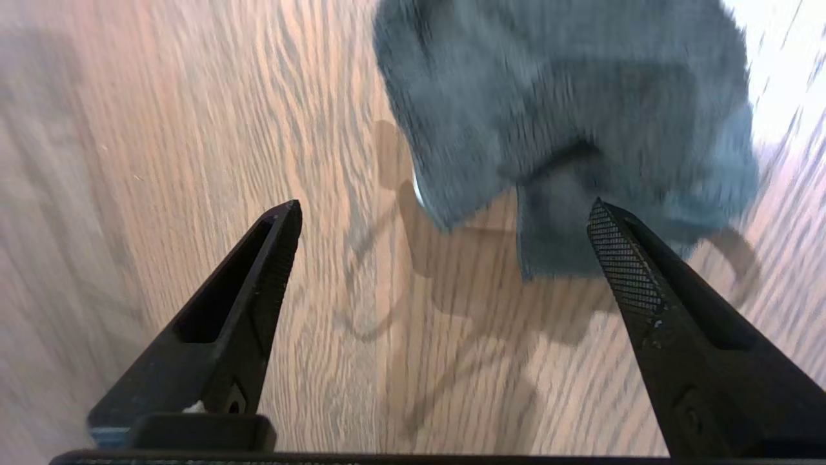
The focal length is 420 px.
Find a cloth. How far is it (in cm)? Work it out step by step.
Pixel: (568, 129)
Edge pixels: (407, 139), (752, 139)
Apparent span = 752 - 407 = 345 px
Actual span ~ 12.6 cm
Depth = focal length * actual span / apparent span = 420 * 12.6 / 345 = 15.3 cm
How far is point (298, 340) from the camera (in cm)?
30.1
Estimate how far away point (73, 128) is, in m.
0.301
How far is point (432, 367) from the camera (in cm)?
26.3
